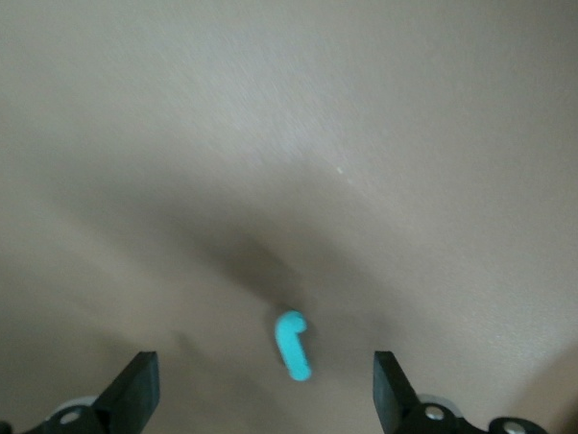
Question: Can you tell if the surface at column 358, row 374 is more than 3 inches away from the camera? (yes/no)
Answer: Yes.

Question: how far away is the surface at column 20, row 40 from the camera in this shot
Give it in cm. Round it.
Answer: Roughly 16 centimeters.

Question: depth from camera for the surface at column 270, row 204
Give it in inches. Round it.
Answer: Roughly 7 inches.

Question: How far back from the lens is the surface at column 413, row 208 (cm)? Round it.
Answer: Roughly 18 centimeters.

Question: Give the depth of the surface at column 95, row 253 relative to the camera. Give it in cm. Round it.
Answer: Roughly 18 centimeters.

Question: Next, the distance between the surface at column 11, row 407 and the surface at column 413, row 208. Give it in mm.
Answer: Roughly 223 millimeters.

